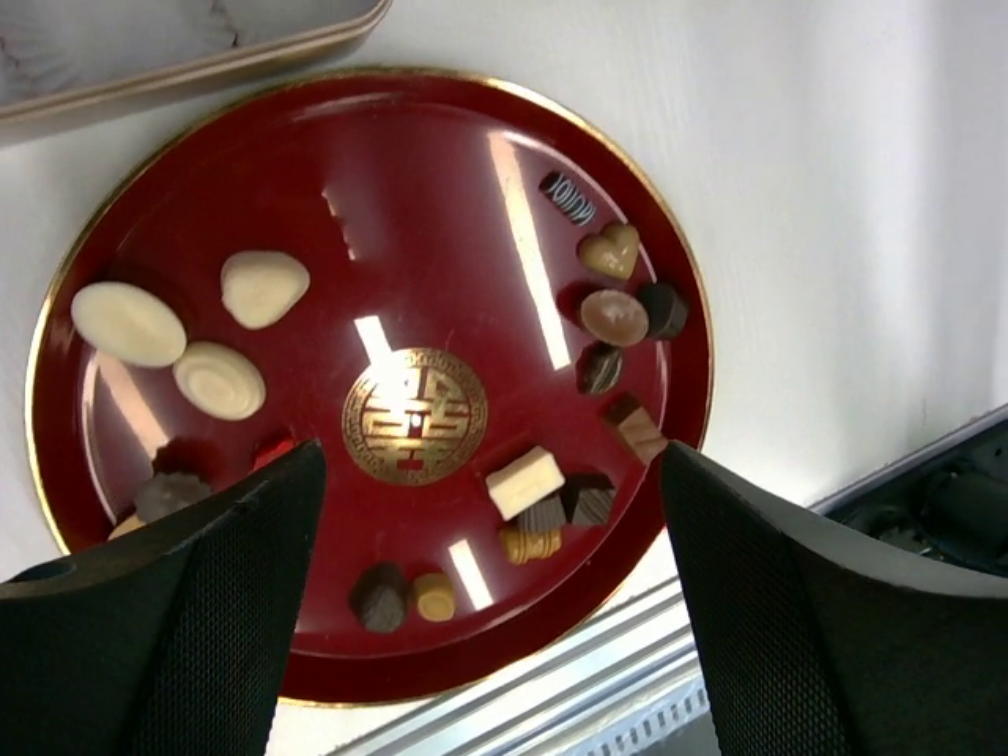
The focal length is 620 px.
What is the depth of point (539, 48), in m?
0.264
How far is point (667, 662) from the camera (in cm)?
41.7
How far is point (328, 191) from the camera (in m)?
0.252
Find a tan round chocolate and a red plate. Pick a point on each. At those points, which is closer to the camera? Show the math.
Tan round chocolate: pixel (615, 315), depth: about 29.5 cm
Red plate: pixel (394, 180), depth: about 25.9 cm
Depths: 25.9 < 29.5
Closer to the camera: red plate
